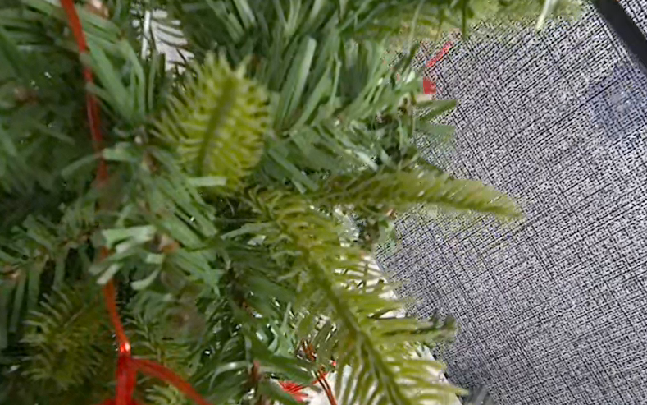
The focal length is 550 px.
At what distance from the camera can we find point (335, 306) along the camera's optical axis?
112mm

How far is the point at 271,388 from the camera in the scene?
0.128m

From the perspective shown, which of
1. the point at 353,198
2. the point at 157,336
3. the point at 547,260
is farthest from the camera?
the point at 547,260

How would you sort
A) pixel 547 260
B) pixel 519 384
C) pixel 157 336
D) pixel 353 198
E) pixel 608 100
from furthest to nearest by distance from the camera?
pixel 519 384
pixel 547 260
pixel 608 100
pixel 353 198
pixel 157 336

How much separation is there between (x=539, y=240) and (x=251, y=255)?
2.103ft

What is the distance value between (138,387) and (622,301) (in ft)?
2.253

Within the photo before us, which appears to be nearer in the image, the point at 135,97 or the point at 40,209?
the point at 135,97

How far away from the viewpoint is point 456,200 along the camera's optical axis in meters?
0.140

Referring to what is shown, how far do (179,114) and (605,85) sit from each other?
647 millimetres

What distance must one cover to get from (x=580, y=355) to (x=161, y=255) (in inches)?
28.72

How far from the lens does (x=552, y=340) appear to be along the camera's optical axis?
726 mm

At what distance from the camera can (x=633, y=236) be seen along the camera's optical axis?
0.655m

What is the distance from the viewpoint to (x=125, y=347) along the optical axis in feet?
0.414

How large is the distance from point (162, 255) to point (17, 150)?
51 millimetres

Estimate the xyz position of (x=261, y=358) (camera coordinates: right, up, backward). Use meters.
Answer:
(-0.015, -0.037, -0.133)

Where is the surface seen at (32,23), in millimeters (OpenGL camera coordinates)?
(-73, 40, -144)

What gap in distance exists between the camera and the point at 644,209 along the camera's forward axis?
64.5cm

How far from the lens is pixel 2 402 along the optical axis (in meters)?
0.141

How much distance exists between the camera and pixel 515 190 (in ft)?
2.338

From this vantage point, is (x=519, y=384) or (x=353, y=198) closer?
(x=353, y=198)

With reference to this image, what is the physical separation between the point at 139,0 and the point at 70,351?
0.289 feet

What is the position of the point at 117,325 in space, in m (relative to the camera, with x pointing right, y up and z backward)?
(-0.047, -0.027, -0.123)
